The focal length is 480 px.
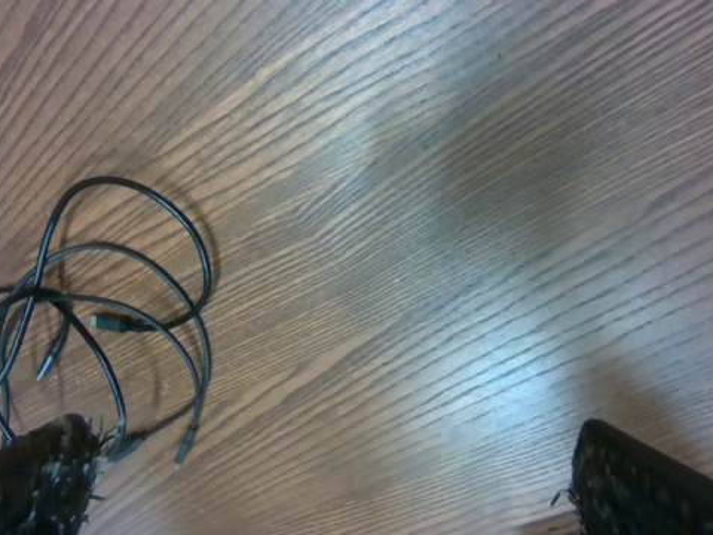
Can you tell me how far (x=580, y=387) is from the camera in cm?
29.7

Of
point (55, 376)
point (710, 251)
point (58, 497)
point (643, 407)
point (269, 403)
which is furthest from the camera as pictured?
point (55, 376)

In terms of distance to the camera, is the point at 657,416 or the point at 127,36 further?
the point at 657,416

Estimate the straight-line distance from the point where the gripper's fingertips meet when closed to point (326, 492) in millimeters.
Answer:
307

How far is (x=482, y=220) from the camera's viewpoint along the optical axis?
270 mm

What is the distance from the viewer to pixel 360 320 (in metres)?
0.307

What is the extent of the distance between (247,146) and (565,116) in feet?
0.562

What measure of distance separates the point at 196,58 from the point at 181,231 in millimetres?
105

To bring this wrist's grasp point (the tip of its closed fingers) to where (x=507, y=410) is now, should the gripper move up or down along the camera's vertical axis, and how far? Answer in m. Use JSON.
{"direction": "down", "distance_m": 0.058}

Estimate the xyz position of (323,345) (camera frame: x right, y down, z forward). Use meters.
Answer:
(-0.022, 0.051, 0.319)

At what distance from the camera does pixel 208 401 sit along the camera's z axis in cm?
35.6

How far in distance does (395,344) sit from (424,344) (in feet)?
0.058

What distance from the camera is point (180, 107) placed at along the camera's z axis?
276mm

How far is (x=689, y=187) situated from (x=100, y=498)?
49.9 centimetres

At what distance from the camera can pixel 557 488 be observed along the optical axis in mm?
328

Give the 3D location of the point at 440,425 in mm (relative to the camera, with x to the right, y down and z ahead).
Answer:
(56, 106, 326)

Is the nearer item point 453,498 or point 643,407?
point 643,407

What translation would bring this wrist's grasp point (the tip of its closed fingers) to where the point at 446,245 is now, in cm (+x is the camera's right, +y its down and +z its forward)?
(5.4, -4.7, 18.4)

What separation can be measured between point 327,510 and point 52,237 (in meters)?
0.286

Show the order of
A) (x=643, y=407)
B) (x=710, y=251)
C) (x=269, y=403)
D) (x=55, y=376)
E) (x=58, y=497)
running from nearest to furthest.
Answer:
(x=58, y=497) < (x=710, y=251) < (x=643, y=407) < (x=269, y=403) < (x=55, y=376)

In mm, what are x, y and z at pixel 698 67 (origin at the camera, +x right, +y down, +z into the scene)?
(159, -93, 226)

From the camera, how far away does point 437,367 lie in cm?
31.0

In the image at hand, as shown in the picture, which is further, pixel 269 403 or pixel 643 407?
pixel 269 403

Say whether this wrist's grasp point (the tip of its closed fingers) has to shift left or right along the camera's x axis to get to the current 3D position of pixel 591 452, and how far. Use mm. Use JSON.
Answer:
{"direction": "right", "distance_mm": 47}

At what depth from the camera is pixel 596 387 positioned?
0.968ft

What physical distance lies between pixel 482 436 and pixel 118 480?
0.310m

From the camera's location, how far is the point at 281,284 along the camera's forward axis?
30.7 cm
